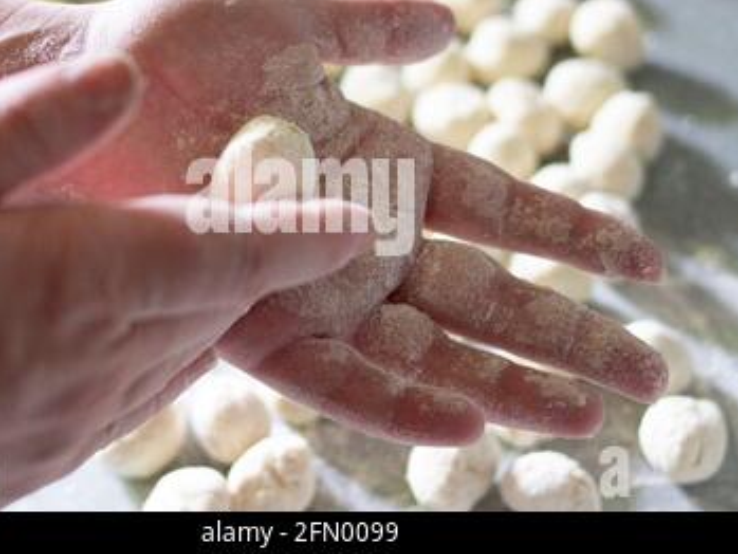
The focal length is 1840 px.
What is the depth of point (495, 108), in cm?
61.9
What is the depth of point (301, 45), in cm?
48.1
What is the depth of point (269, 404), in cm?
54.9
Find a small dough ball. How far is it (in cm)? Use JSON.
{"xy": [548, 485], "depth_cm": 51.7}
